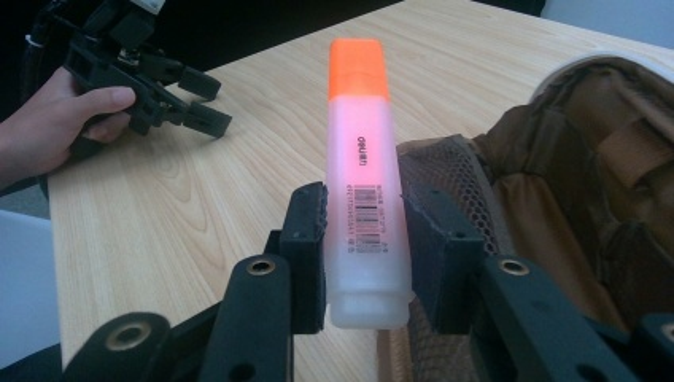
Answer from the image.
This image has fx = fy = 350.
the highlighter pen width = 0.9 inches.
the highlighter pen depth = 3.6 inches.
